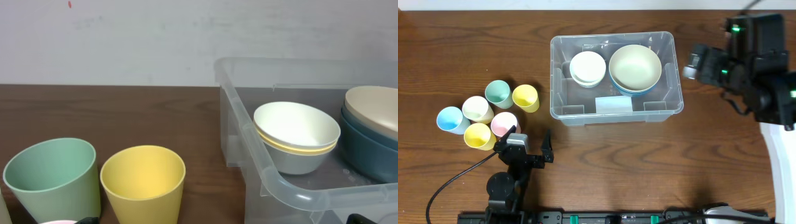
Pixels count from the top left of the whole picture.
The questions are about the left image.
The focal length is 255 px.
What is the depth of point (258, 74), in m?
0.38
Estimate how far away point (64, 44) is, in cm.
52.2
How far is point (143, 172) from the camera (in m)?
0.27
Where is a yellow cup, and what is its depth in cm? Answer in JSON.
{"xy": [143, 192], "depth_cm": 28.3}
